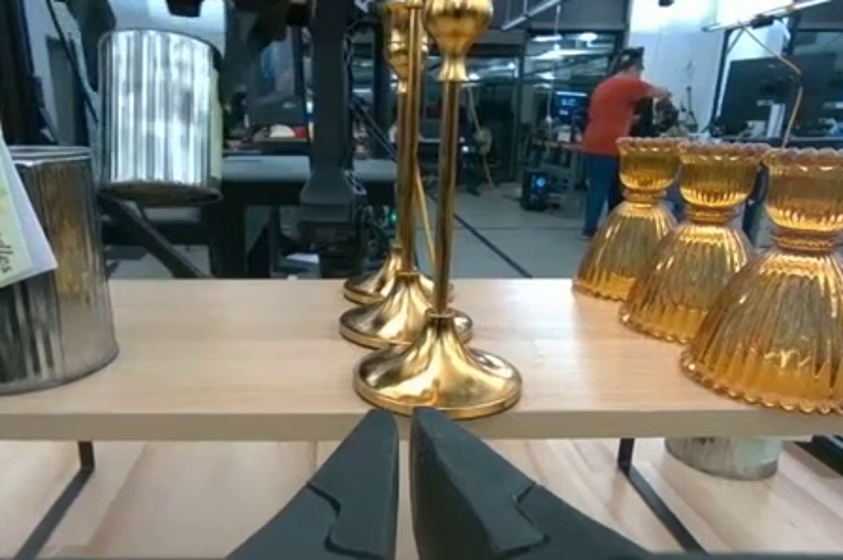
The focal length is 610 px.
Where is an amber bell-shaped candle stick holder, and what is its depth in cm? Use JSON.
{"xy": [785, 344], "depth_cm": 23.5}
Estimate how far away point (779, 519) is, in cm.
39.9
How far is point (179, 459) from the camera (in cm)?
47.2
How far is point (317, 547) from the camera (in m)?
0.060
